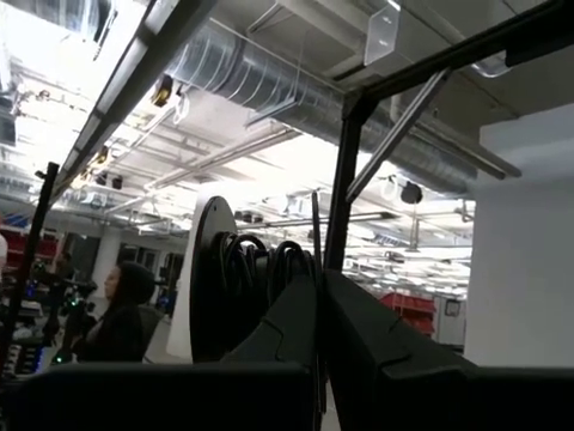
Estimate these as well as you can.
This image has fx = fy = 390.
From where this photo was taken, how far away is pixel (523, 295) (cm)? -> I'd say 333.1 cm.
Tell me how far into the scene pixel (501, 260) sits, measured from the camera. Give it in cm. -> Its depth is about 351.8 cm.
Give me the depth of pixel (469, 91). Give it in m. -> Close to 3.371 m.
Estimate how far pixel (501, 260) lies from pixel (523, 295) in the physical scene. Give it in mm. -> roughly 344 mm
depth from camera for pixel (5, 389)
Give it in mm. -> The camera is 1691 mm from pixel (5, 389).
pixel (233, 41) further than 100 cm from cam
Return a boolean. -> True
